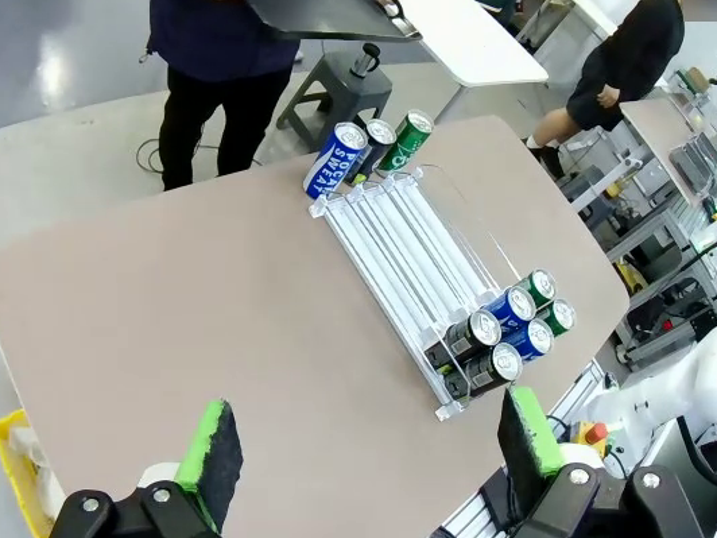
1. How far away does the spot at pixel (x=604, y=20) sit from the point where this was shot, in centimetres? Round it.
282 cm
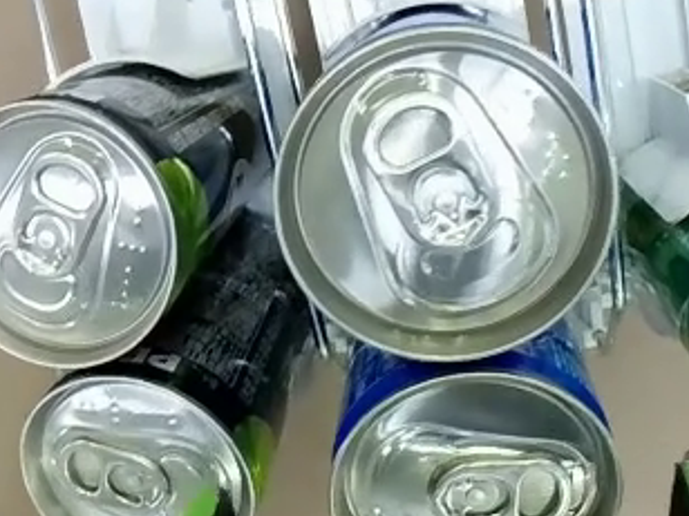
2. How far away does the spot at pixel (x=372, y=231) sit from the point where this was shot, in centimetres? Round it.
12 cm
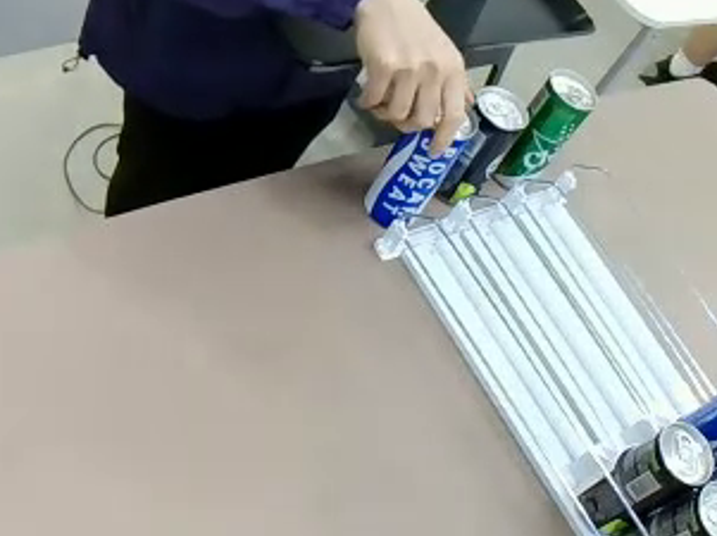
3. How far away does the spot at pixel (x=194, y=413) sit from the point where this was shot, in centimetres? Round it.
62 cm
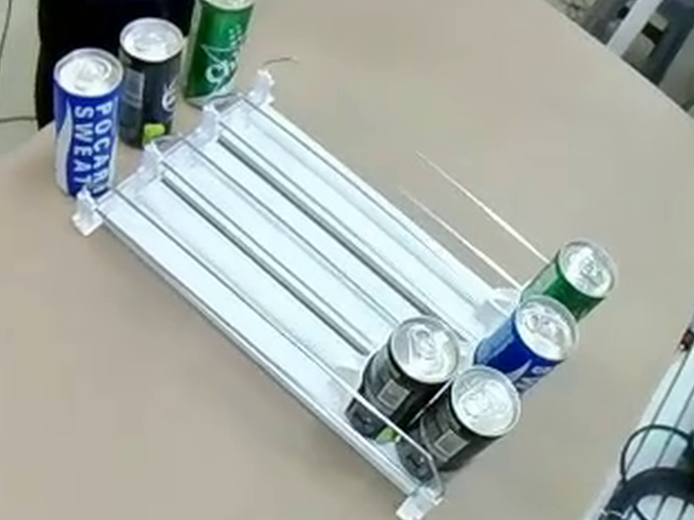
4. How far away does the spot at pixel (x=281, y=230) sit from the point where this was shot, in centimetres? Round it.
71 cm
